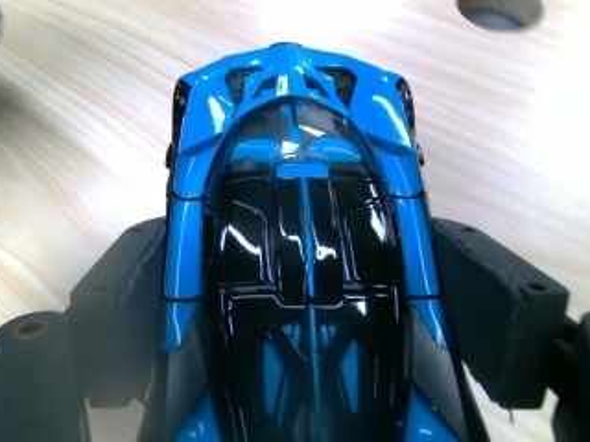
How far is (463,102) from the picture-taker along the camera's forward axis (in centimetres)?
21.8

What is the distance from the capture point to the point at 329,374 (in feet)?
0.23

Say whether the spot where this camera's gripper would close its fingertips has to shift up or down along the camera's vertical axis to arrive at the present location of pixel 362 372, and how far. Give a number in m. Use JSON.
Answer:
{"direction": "down", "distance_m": 0.019}

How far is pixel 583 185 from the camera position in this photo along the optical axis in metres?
0.19

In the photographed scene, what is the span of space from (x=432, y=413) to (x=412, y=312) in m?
0.02

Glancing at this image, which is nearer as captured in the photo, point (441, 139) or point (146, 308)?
point (146, 308)

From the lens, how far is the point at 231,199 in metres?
0.08

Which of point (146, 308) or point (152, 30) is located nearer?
point (146, 308)

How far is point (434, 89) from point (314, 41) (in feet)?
0.25

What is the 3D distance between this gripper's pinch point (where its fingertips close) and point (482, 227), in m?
0.11

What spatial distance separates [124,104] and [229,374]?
193mm

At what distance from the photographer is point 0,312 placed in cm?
16.1

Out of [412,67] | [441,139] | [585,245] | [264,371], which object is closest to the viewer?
[264,371]

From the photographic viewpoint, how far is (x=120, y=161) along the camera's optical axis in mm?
199

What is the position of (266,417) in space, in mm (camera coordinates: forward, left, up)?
(70, 5, -34)

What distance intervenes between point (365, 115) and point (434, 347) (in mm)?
51

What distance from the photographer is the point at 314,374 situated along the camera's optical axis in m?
0.07

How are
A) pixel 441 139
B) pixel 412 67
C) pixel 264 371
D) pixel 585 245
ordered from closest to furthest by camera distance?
1. pixel 264 371
2. pixel 585 245
3. pixel 441 139
4. pixel 412 67

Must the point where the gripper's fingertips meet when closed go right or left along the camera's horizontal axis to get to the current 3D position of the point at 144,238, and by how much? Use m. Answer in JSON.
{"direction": "left", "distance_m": 0.030}

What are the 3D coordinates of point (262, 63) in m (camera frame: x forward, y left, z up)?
(0.096, 0.008, 0.038)

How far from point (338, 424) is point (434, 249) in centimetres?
3.9

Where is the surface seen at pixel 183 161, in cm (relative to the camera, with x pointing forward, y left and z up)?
(8.4, 2.4, 1.3)

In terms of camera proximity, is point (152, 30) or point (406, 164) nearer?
point (406, 164)

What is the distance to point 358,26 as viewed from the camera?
0.25 meters

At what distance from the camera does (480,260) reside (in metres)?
0.08

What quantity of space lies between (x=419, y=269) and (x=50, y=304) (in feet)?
0.51

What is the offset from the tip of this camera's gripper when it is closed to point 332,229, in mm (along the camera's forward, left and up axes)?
(-34, -8, 7)
